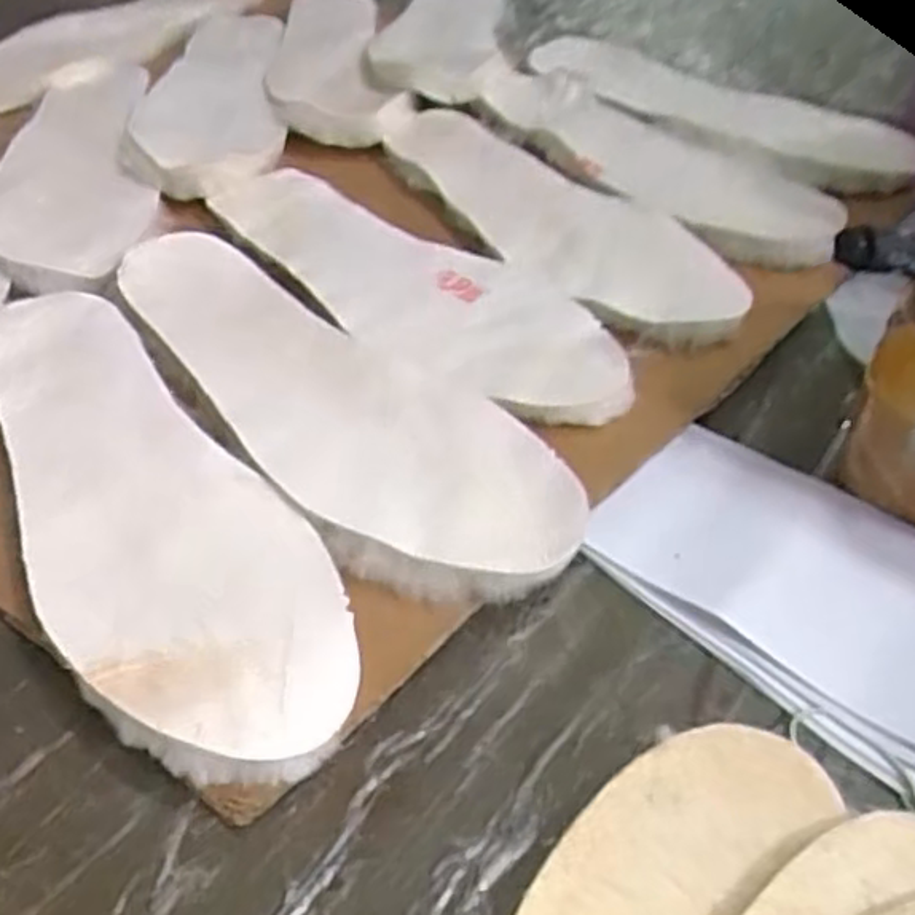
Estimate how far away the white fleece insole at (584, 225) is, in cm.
53.7
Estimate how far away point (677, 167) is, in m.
0.579
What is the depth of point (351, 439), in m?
0.414
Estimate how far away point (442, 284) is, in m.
0.482
